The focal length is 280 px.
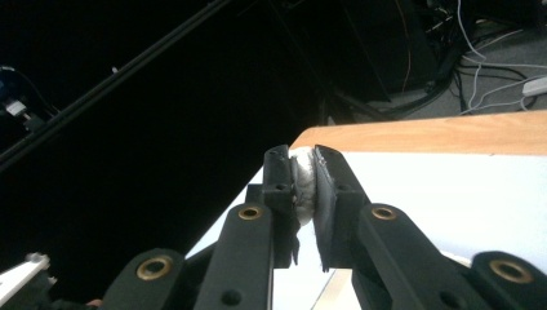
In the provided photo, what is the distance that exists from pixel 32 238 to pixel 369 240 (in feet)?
3.251

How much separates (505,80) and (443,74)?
253 mm

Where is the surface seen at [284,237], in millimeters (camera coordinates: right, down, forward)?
(3, 24, 82)

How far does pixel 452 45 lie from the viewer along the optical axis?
1486mm

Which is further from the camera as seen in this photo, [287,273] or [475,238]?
[287,273]

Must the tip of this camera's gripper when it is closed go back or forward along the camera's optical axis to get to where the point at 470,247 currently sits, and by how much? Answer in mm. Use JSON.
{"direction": "forward", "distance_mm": 133}

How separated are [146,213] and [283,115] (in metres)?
0.678

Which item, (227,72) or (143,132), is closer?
(143,132)

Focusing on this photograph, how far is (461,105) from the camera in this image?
1312mm

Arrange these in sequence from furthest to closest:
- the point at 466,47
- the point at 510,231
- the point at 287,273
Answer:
1. the point at 466,47
2. the point at 287,273
3. the point at 510,231

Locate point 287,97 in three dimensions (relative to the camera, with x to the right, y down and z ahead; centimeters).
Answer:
(6.3, -25.6, 125.7)

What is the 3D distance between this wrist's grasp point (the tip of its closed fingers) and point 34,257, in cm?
21.2

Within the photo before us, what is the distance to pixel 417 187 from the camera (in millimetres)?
328

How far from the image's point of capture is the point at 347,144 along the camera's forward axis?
0.508 metres

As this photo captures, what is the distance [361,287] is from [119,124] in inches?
36.70

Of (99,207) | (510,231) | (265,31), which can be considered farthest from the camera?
(265,31)

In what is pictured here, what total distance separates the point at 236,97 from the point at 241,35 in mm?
239

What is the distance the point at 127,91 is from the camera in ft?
2.806

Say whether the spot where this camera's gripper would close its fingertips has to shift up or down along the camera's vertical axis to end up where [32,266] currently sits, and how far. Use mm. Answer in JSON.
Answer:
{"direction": "down", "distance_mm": 72}

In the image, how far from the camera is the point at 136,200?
89.7 centimetres

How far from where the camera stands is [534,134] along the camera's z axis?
0.309m

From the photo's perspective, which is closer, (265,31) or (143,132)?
(143,132)

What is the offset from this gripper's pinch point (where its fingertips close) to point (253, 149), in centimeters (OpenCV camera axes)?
(-8.9, -2.9, 104.7)

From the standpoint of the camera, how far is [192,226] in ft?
3.320

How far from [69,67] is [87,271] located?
59.7 centimetres

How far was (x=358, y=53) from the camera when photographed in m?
1.382

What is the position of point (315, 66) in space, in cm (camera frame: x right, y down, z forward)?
(20.1, -41.8, 133.0)
